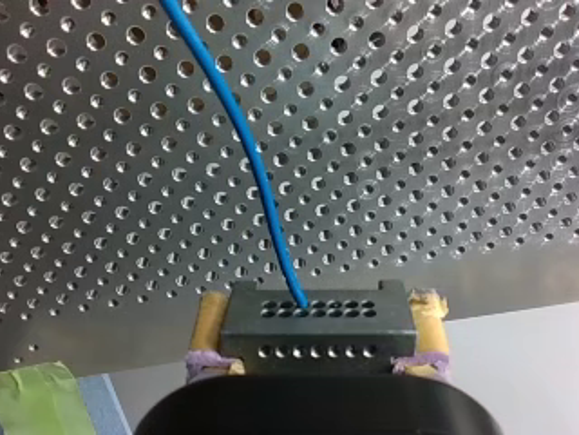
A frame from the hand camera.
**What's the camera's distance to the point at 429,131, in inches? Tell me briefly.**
12.4 in or so.

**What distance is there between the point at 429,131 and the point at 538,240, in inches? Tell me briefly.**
Roughly 4.8 in.

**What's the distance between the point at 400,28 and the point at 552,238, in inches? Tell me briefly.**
Around 7.3 in, point to point.

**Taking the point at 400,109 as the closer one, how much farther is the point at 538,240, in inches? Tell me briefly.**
Roughly 2.4 in farther from the camera.

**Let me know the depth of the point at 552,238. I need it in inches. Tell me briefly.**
14.4 in from the camera.

